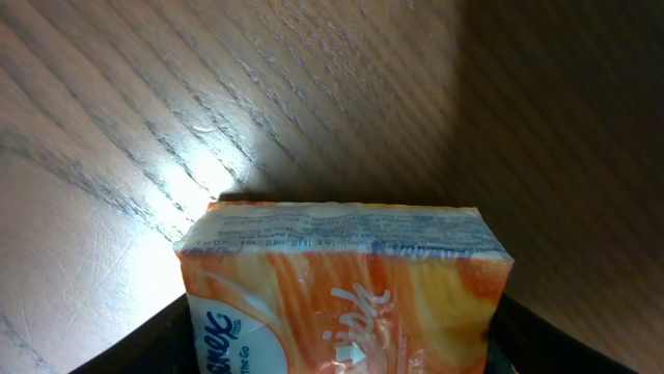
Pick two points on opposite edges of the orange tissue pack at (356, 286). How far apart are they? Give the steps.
Real span ≈ 6.5 cm
Opposite edges: (186, 286), (503, 286)
Span in the image = 503 − 186 = 317 px
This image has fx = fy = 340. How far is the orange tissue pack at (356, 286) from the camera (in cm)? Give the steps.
Depth = focal length × real span ÷ span in the image = 340 × 6.5 ÷ 317 = 7.0 cm
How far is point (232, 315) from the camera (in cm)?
7.0
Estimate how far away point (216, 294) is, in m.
0.069
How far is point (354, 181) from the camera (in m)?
0.093
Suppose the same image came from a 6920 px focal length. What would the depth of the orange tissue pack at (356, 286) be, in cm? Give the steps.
Depth = focal length × real span ÷ span in the image = 6920 × 6.5 ÷ 317 = 141.9 cm
